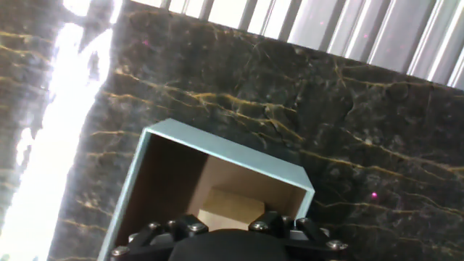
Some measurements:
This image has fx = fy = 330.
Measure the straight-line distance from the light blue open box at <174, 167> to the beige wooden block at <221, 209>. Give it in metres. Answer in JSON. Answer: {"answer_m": 0.076}
